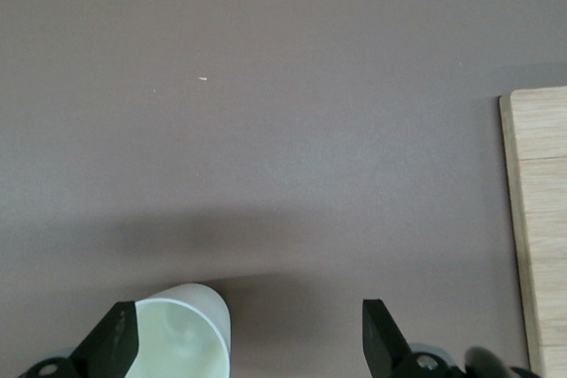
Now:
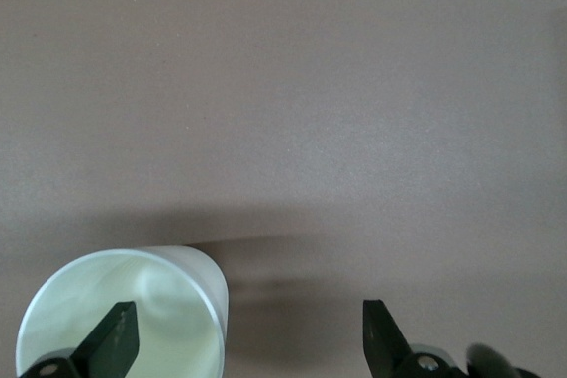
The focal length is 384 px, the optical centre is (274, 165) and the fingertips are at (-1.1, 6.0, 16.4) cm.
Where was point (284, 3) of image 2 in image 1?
[271, 92]
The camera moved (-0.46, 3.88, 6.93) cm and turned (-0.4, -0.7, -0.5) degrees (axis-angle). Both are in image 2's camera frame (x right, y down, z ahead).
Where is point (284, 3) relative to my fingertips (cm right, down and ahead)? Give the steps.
Same point in image 1: (271, 92)
Lens distortion: small
With the camera's turn undone = (271, 92) rotated by (0.4, 0.7, 0.5) degrees = (276, 89)
Parallax in y = 89 - 3 = 86 px
Pixels from centre = 89 - 165 = -76 px
Depth = (focal length * move down - pixels from centre * move ahead) / parallax = (384 * 3.88 - (-76) * 6.93) / 86 = (1489.92 - (-526.68)) / 86 = 2016.6 / 86 = 23.4 cm
Right of the camera = (x - centre x) * depth / focal length = (284 - 274) * 23.4 / 384 = 0.6 cm
Down from the camera = (y - centre y) * depth / focal length = (3 - 165) * 23.4 / 384 = -9.9 cm
Offset = (right, down, depth) - fingertips = (0.6, -9.9, 23.4) - (-1.1, 6.0, 16.4) = (1.7, -15.9, 7.0) cm
Would closing now pinch that exact spot? no
